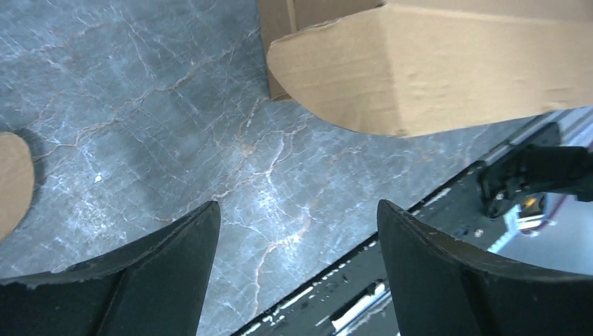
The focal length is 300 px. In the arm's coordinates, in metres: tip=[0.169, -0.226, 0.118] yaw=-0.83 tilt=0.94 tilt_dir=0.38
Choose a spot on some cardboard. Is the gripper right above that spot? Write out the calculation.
Cardboard: pixel (17, 178)
Where the gripper would land: (239, 188)
Gap right in the image: about -0.135 m
Gap up in the image: about 0.012 m
Image right, in the arm's axes = (cos(yaw), sin(yaw)) = (cos(-0.83), sin(-0.83)) = (0.675, -0.738)
Image up, in the arm's axes = (-sin(yaw), cos(yaw)) = (0.738, 0.675)
Move = gap right * image right + gap up * image up = -0.135 * (0.675, -0.738) + 0.012 * (0.738, 0.675) = (-0.082, 0.108) m
New position = tip + move = (0.169, -0.226) + (-0.082, 0.108) = (0.087, -0.118) m
Length of the move = sqrt((-0.082)^2 + 0.108^2) = 0.136 m
Lined up (within 0.02 m)? 0.136 >= 0.02, so no
